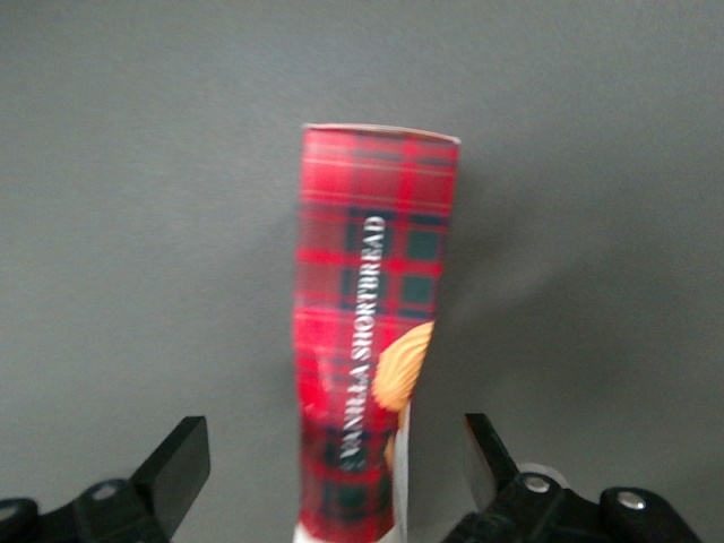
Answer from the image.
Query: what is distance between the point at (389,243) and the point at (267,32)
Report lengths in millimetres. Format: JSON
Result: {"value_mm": 145}
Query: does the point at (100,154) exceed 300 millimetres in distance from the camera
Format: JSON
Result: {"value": false}
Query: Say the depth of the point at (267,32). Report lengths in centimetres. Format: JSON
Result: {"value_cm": 20.1}
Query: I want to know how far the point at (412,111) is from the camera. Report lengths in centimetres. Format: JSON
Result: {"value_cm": 20.5}
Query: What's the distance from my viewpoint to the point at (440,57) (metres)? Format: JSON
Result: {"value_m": 0.199}
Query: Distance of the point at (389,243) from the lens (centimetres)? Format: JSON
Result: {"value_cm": 11.5}
